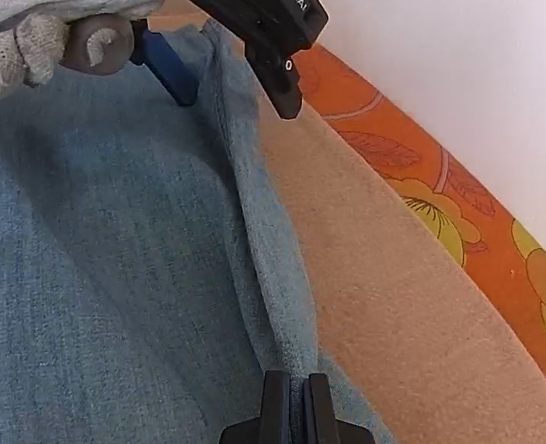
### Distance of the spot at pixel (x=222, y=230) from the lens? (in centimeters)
17.7 centimetres

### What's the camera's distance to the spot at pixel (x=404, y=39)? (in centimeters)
35.8 centimetres

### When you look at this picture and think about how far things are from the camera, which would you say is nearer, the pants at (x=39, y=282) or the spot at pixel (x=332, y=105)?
the pants at (x=39, y=282)

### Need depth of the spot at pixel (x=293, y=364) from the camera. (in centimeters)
13.2 centimetres

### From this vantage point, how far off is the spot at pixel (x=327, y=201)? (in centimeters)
24.3 centimetres

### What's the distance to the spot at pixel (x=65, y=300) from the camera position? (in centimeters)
14.5 centimetres

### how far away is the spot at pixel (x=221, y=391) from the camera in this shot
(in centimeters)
13.6 centimetres

